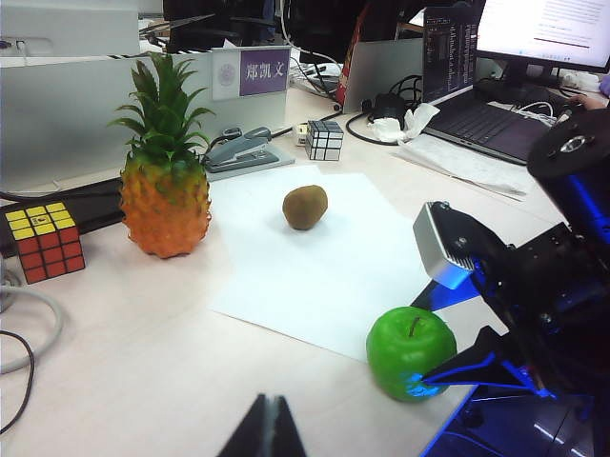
Which side of the apple is the pineapple on in the image, left or right?

left

Does moving the gripper forward 46 cm result in the fingertips stopping short of the apple? Yes or no?

no

Down or up in the picture: which way must the pineapple go to end up at the apple?

down

